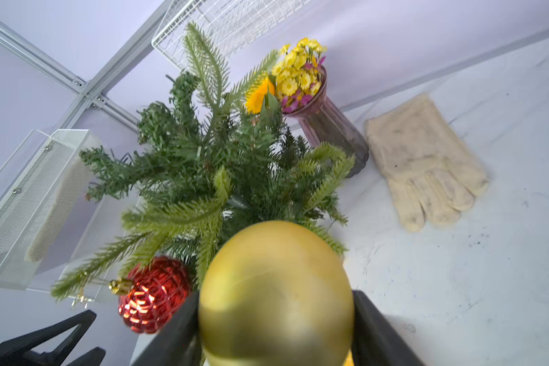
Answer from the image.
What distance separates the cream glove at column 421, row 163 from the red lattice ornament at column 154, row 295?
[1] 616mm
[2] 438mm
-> 2
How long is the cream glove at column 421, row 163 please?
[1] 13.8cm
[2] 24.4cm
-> 2
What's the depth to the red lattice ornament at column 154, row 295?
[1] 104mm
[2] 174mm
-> 2
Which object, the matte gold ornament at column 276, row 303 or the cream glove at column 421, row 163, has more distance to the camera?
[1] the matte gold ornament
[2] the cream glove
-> 2
